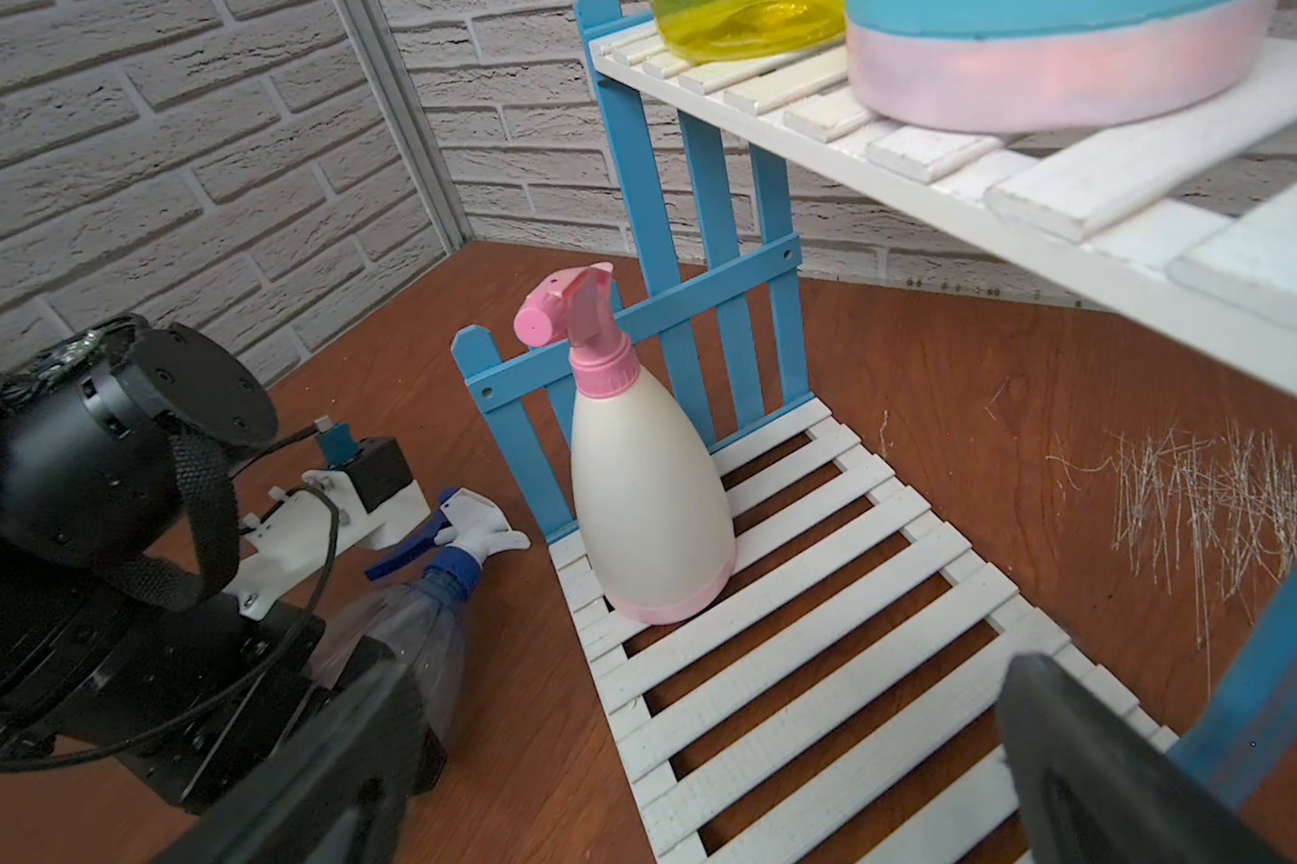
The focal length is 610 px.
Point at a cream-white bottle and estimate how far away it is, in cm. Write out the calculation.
Location: (652, 504)
Edges: (572, 461), (691, 423)
Size in pixels = sqrt((691 - 572)^2 + (461 - 423)^2) = 125 px
Actual size ≈ 6.3 cm
Depth = focal length * actual size / size in pixels = 610 * 6.3 / 125 = 30.7 cm
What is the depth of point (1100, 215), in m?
0.095
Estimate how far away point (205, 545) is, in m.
0.216
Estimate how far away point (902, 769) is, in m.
0.279
